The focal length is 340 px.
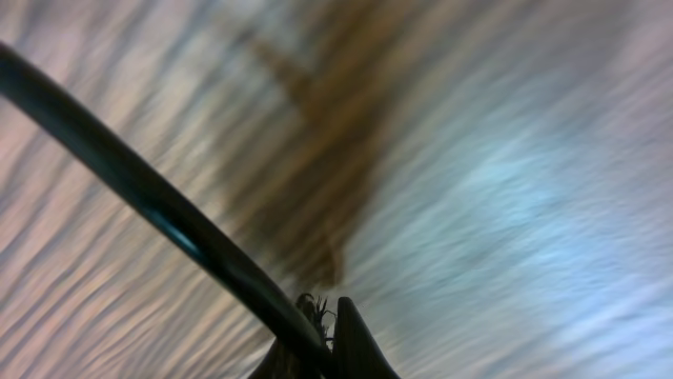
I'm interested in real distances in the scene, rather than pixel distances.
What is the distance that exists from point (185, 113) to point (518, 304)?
0.109 meters

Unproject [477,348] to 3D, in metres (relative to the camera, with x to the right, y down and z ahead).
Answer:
(0.049, 0.054, 0.114)

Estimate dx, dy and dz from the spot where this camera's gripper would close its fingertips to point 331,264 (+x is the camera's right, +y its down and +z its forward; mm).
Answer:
(0, -12, 6)

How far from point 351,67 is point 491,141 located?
3.7 centimetres

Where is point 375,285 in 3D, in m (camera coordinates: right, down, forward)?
(0.013, 0.030, 0.104)

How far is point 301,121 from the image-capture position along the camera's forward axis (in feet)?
0.266

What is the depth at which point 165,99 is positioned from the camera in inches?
3.18

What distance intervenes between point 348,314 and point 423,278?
0.033m

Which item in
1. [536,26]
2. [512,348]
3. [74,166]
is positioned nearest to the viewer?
[536,26]

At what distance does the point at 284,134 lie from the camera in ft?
0.273

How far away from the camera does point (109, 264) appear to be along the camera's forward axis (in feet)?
0.355

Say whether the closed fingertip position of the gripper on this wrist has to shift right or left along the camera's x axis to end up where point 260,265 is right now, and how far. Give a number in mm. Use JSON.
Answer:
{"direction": "left", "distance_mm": 22}

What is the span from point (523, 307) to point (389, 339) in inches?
1.70

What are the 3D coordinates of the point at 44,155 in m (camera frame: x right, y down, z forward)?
(-0.078, -0.009, 0.091)

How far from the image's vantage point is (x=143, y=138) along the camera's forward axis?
8.6cm

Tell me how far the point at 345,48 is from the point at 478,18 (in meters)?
0.027

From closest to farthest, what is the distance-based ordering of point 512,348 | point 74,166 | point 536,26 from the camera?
1. point 536,26
2. point 74,166
3. point 512,348

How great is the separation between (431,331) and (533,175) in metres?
0.060

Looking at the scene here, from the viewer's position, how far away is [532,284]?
0.326 feet

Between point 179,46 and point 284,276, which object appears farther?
point 284,276

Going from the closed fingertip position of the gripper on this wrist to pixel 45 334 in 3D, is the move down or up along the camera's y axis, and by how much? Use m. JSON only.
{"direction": "down", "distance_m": 0.021}

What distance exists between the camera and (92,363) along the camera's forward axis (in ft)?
0.443

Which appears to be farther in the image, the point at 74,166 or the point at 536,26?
the point at 74,166

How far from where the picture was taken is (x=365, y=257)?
99 millimetres

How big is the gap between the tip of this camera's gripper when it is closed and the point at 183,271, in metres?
0.049

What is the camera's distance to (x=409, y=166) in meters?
0.084

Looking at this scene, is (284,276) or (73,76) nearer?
(73,76)
